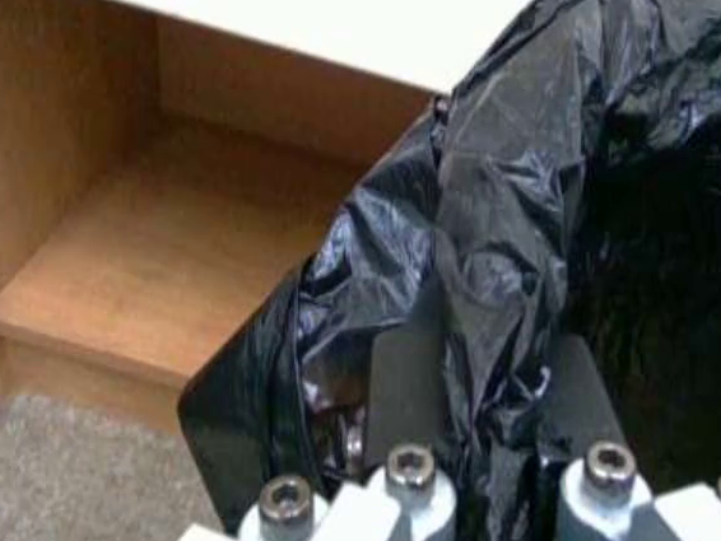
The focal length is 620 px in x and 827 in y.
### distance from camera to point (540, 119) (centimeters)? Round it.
Roughly 12 cm

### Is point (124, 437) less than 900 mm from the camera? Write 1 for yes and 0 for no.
1

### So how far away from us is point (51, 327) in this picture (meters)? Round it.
Roughly 0.49 m

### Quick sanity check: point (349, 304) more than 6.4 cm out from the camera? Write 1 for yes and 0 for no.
1

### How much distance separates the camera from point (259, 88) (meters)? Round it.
Roughly 0.71 m

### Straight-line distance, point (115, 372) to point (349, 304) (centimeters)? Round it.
Roughly 42 cm

